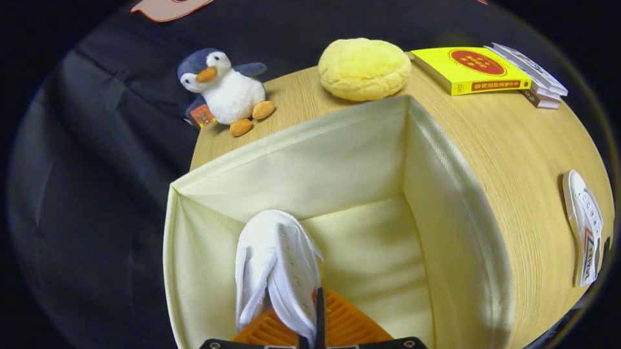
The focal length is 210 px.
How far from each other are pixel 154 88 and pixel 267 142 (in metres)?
0.731

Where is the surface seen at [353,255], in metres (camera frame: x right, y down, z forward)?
(0.050, 0.106, 0.222)

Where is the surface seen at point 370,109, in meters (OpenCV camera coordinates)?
(0.039, -0.051, 0.131)

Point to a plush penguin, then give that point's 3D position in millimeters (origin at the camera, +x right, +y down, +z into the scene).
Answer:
[225, 91], at (-160, -187, 354)

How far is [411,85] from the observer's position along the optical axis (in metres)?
0.348

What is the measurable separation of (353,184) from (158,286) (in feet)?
2.457

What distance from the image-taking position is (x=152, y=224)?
22.93 inches

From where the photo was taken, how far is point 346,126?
5.49 inches

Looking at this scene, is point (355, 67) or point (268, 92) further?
point (268, 92)

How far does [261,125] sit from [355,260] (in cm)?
33.1

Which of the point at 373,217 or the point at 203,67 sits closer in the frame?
the point at 373,217

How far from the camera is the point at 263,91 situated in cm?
40.0

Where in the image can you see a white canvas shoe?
(276, 268)

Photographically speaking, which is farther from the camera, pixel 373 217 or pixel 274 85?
pixel 274 85

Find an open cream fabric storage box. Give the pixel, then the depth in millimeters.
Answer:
[343, 158], 167 millimeters

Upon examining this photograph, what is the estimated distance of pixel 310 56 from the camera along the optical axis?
1.703ft

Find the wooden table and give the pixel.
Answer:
(511, 152)

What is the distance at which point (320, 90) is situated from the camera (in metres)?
0.412

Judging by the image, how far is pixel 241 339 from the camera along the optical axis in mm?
65

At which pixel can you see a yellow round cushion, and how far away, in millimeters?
(363, 67), 279 millimeters

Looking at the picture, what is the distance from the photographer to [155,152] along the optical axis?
2.062 ft

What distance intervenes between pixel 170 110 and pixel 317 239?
0.776 m
